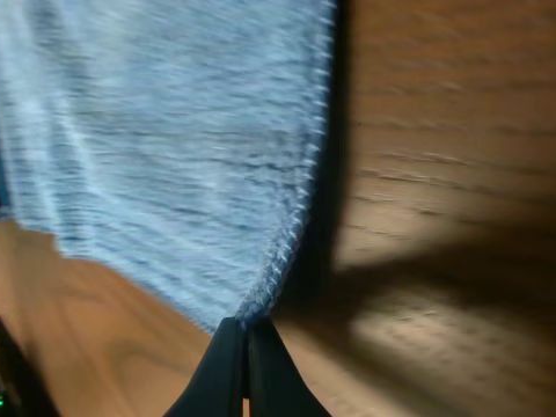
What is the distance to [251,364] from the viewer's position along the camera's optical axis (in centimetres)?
7.2

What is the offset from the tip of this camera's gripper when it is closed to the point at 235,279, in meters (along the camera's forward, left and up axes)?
(0.016, 0.003, 0.013)

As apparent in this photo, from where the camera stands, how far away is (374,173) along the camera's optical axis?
0.247 feet

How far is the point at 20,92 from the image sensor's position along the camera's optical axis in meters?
0.204

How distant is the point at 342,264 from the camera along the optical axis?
85 millimetres

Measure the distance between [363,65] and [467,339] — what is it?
0.175 feet

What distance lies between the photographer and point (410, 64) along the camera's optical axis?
6.7cm

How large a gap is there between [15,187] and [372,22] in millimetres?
257

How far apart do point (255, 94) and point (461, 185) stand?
50 mm

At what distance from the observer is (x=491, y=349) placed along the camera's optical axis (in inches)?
2.68

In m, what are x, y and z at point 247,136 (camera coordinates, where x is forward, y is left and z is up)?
(0.096, 0.008, 0.019)

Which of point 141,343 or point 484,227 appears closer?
point 484,227

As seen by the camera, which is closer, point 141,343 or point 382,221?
point 382,221

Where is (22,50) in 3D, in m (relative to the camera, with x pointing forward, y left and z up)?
(0.188, 0.138, 0.085)

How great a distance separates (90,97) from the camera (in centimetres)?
14.7

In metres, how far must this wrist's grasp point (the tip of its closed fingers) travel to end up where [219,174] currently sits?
0.046

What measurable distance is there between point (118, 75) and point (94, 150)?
0.039 meters

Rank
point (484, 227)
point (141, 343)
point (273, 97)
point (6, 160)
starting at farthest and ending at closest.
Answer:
point (6, 160), point (141, 343), point (273, 97), point (484, 227)

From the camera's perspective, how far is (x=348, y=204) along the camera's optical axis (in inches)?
3.19

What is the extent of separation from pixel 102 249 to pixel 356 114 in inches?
5.70

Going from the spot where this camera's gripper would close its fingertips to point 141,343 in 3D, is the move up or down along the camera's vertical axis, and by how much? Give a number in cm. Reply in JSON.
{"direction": "down", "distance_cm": 2.9}

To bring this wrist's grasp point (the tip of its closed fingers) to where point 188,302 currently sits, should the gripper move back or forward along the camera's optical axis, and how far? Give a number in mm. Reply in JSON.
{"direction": "forward", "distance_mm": 38}

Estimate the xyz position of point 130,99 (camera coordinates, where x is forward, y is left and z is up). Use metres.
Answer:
(0.129, 0.053, 0.039)

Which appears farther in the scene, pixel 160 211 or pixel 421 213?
pixel 160 211

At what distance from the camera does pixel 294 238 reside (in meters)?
0.091

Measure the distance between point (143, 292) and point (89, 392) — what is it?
0.154 metres

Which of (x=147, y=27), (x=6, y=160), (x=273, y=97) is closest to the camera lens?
(x=273, y=97)
